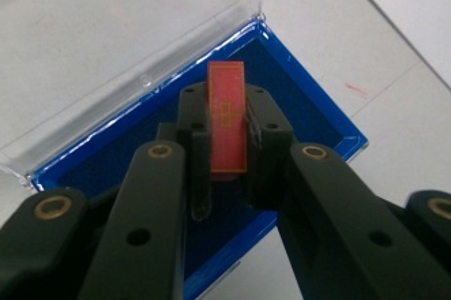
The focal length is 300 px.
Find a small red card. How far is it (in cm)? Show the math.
Position in the image: (226, 105)
Opposite edges: (226, 61), (228, 172)
Size in the image = √((228 - 226)² + (172 - 61)²) = 111 px
Actual size ≈ 3.8 cm
Distance from the camera = focal length × actual size / size in the image = 300 × 3.8 / 111 = 10.3 cm
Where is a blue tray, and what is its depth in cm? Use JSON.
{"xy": [89, 168], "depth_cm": 12.8}
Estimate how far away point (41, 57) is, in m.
0.151
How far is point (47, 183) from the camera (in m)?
0.123
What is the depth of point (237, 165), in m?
0.099
